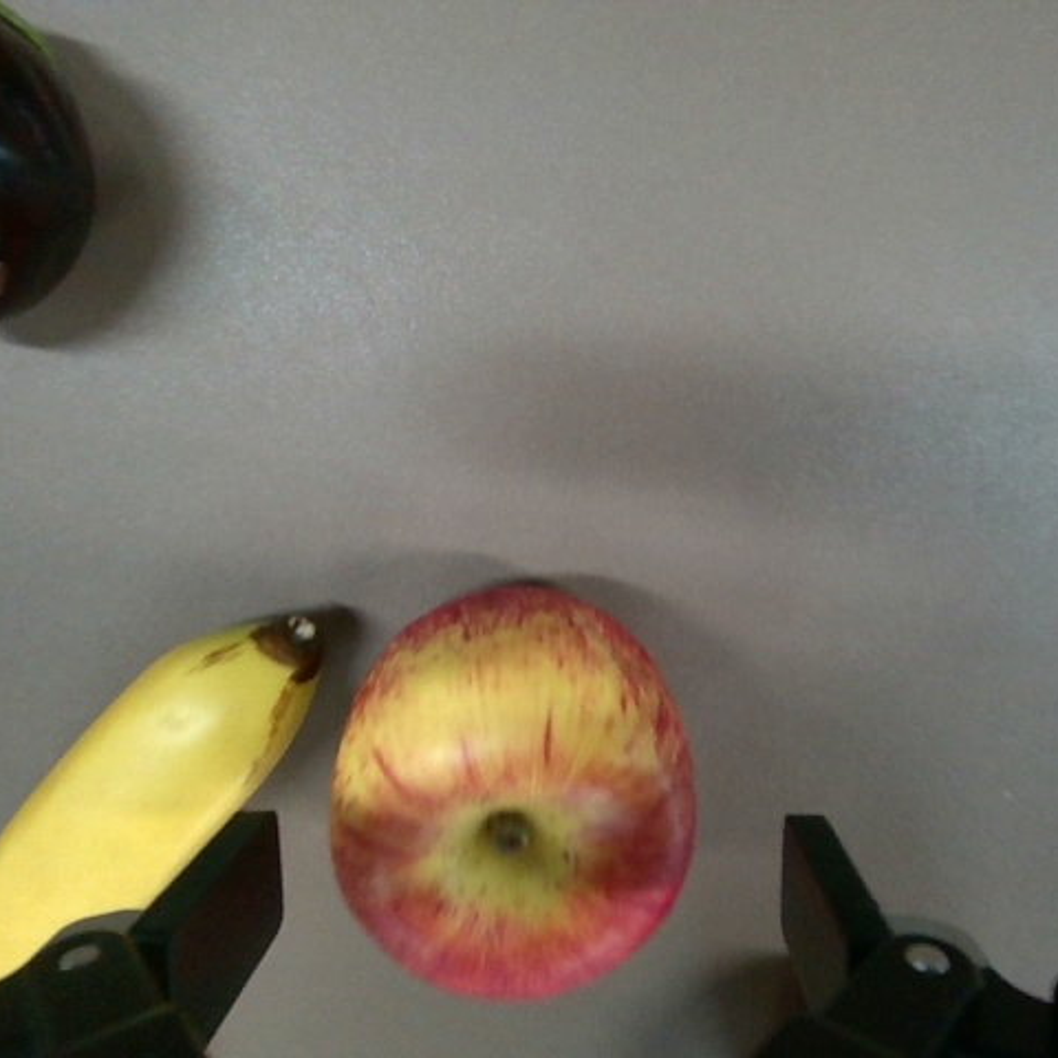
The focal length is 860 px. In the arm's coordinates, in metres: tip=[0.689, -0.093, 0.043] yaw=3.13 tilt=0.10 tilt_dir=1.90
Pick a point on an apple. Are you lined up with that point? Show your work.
Apple: at (512, 783)
Where the gripper would land: (531, 861)
Gap right in the image ≈ -0.001 m
Gap up in the image ≈ 0.025 m
Image right, in the arm's axes = (cos(yaw), sin(yaw)) = (cos(3.13), sin(3.13)) = (-1.000, 0.012)
Image up, in the arm's axes = (-sin(yaw), cos(yaw)) = (-0.012, -1.000)
Move = gap right × image right + gap up × image up = -0.001 × (-1.000, 0.012) + 0.025 × (-0.012, -1.000) = (0.001, -0.025) m
Goal = tip + move = (0.689, -0.093) + (0.001, -0.025) = (0.690, -0.118) m
Distance to move = √(0.001² + (-0.025)²) = 0.025 m
Lined up (within 0.02 m)? 0.025 ≥ 0.02, so no
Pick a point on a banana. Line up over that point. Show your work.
Banana: at (126, 803)
Where the gripper would land: (531, 861)
Gap right in the image ≈ -0.082 m
Gap up in the image ≈ 0.008 m
Image right, in the arm's axes = (cos(yaw), sin(yaw)) = (cos(3.13), sin(3.13)) = (-1.000, 0.012)
Image up, in the arm's axes = (-sin(yaw), cos(yaw)) = (-0.012, -1.000)
Move = gap right × image right + gap up × image up = -0.082 × (-1.000, 0.012) + 0.008 × (-0.012, -1.000) = (0.082, -0.009) m
Goal = tip + move = (0.689, -0.093) + (0.082, -0.009) = (0.771, -0.102) m
Distance to move = √(0.082² + (-0.009)²) = 0.082 m
Lined up to begin with (within 0.02 m)? 0.082 ≥ 0.02, so no
